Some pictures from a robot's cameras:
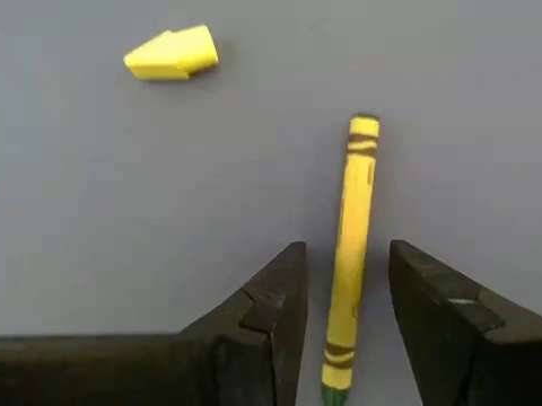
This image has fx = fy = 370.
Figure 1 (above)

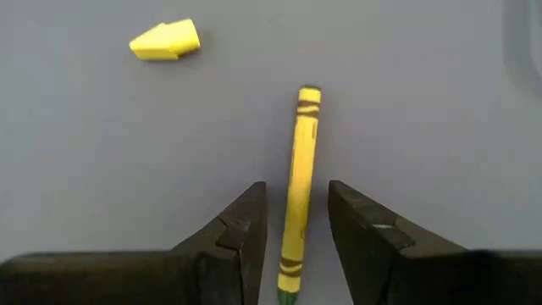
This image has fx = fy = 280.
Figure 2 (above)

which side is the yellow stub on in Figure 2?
left
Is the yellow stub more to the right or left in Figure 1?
left
